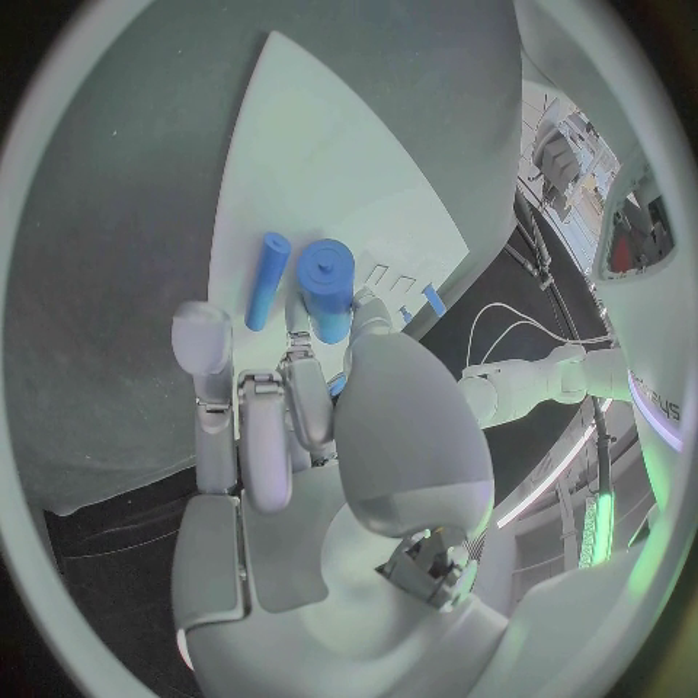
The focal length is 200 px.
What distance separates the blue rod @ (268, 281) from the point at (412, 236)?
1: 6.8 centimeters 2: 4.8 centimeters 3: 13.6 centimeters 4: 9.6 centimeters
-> 3
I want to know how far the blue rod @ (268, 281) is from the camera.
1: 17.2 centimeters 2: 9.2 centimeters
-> 2
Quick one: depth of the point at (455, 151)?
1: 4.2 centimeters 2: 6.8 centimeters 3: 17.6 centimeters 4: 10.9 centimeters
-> 4
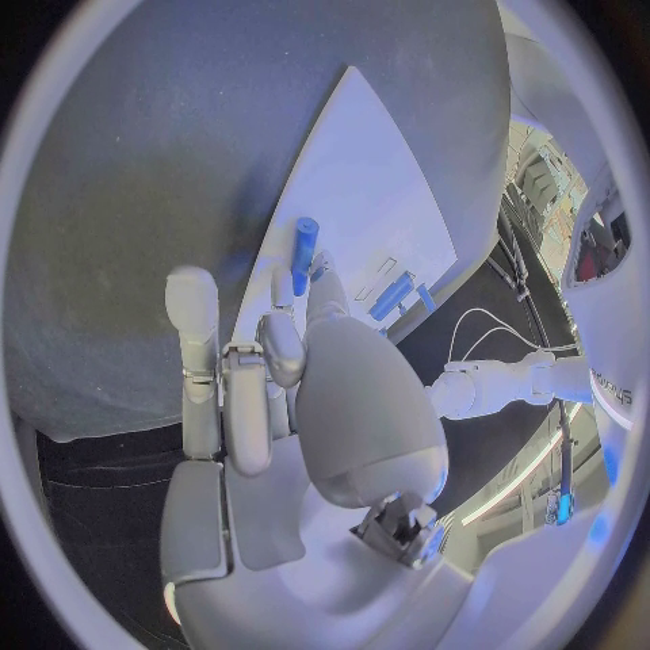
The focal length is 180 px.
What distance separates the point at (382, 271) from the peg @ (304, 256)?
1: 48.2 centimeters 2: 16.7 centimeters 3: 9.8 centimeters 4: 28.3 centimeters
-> 3
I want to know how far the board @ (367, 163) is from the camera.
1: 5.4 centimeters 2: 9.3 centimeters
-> 2
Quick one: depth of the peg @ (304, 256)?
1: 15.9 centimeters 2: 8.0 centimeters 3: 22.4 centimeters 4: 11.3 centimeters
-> 4
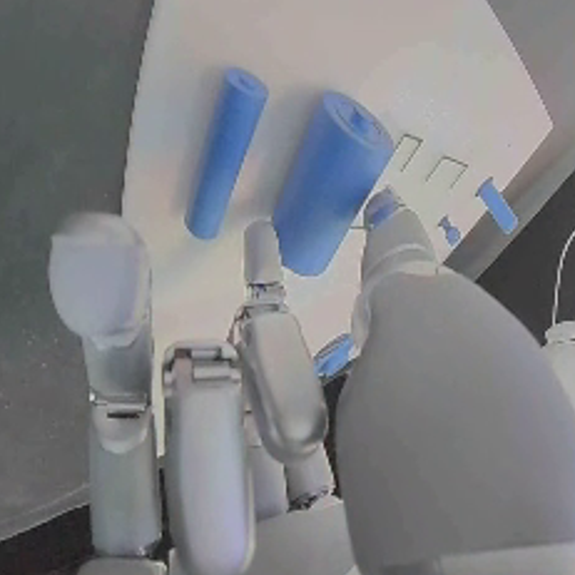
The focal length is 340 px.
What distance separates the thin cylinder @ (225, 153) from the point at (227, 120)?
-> 0.9 centimeters
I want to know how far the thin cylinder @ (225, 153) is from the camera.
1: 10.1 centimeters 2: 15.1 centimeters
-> 1
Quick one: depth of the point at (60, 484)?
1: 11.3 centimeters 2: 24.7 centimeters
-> 2
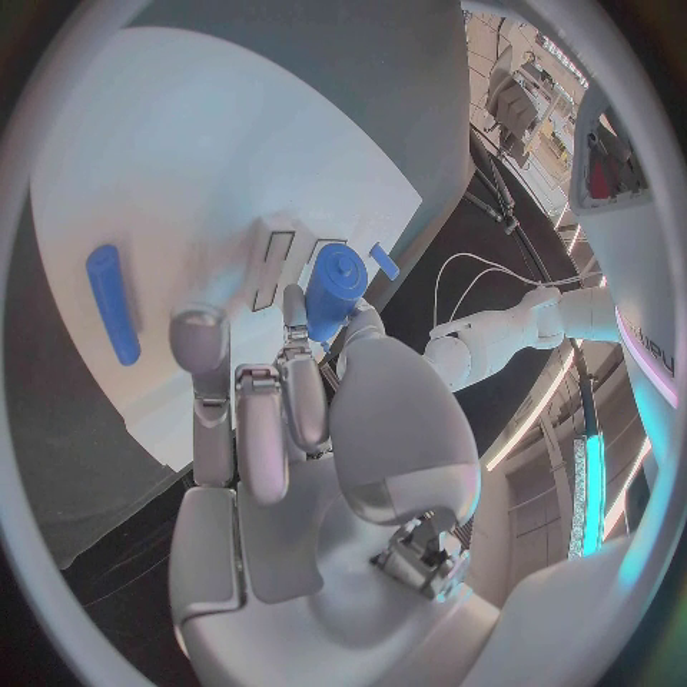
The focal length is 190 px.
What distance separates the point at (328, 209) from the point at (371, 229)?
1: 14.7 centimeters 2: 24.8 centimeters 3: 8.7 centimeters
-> 3
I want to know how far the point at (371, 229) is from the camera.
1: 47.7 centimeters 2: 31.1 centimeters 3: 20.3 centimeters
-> 3
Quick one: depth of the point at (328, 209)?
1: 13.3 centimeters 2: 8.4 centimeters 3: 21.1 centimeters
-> 1
